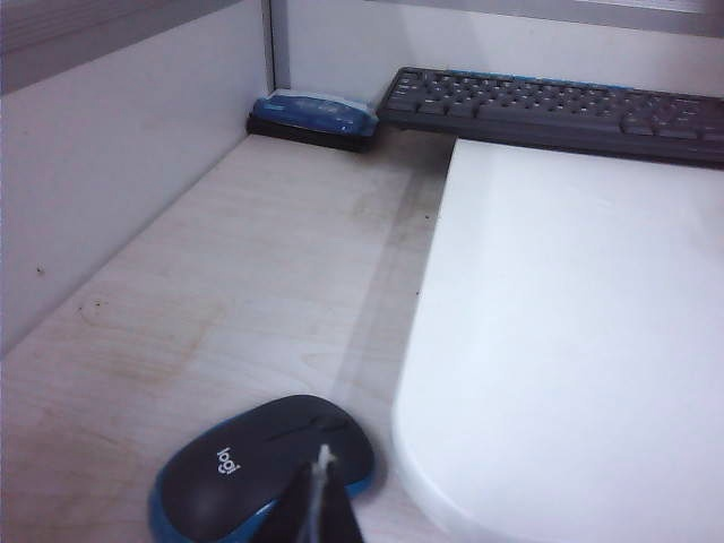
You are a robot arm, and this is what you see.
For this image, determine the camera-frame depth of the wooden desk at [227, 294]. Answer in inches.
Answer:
approx. 13.1 in
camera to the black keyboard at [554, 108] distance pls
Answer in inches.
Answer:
approx. 17.1 in
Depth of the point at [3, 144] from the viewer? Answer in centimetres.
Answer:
approx. 26.8 cm
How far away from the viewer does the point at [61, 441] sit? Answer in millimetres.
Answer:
approx. 241 mm
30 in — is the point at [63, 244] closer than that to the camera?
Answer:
yes
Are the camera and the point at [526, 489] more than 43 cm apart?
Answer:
no
